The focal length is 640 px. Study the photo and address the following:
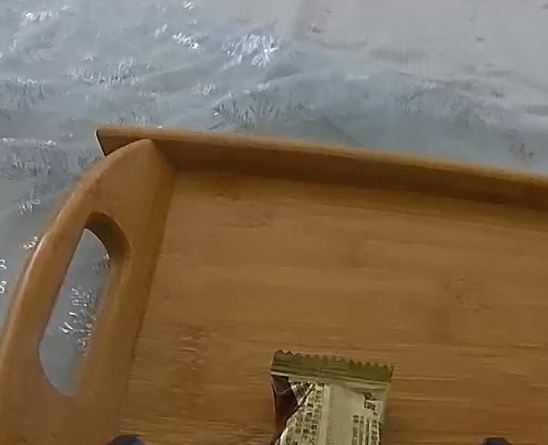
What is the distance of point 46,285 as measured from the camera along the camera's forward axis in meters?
0.194

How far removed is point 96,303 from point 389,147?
0.184 meters

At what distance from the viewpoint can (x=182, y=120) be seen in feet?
1.110

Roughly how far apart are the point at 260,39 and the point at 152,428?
0.294 meters

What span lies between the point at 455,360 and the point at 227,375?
0.280ft

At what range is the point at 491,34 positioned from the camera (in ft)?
2.035

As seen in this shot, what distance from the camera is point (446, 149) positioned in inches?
13.68

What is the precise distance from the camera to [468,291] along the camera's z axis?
26.1cm

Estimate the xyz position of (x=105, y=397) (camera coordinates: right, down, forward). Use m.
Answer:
(-0.054, 0.054, 0.192)

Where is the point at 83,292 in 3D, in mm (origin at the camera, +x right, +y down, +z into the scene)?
(-73, 26, 236)

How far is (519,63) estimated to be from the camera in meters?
0.551

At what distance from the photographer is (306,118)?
35.0 centimetres

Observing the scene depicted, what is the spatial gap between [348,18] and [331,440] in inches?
19.34

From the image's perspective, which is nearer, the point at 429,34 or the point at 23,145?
the point at 23,145

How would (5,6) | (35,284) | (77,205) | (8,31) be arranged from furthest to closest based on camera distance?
(5,6)
(8,31)
(77,205)
(35,284)

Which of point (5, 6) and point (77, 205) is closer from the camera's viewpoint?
point (77, 205)

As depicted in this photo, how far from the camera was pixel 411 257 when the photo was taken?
27.6 cm

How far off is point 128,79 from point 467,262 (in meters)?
0.248

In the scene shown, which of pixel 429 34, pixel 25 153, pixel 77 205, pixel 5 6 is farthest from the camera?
pixel 429 34

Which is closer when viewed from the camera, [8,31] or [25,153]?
[25,153]

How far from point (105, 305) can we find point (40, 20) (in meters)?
0.372

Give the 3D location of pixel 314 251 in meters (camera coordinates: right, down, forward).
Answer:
(0.017, 0.012, 0.273)

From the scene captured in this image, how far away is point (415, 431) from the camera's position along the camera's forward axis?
19.9 centimetres
